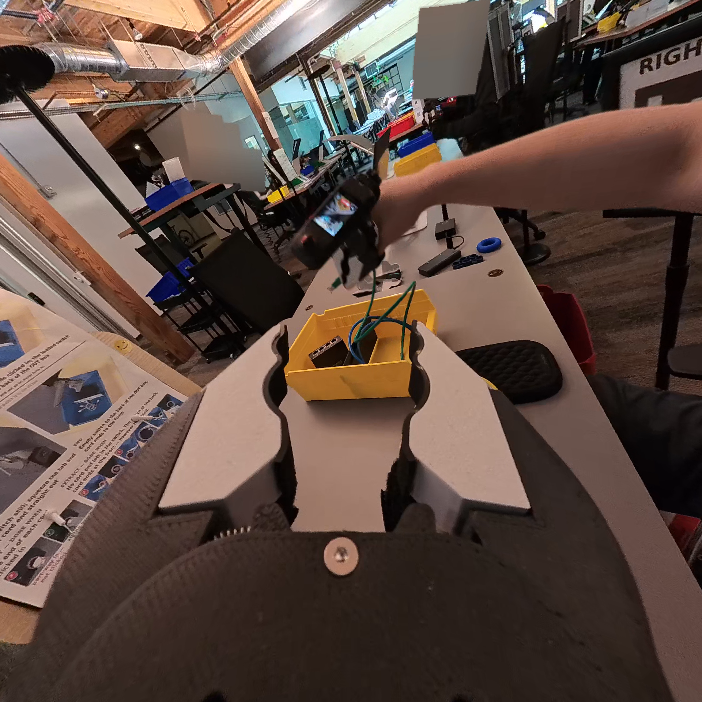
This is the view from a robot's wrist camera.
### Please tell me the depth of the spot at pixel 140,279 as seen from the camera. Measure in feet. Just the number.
15.6

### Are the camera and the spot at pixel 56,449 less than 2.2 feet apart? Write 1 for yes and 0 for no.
1

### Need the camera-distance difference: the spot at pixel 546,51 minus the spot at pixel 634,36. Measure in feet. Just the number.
-4.7

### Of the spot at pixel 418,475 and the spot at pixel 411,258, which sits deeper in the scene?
spot at pixel 411,258

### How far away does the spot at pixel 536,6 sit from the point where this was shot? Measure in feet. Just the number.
13.3

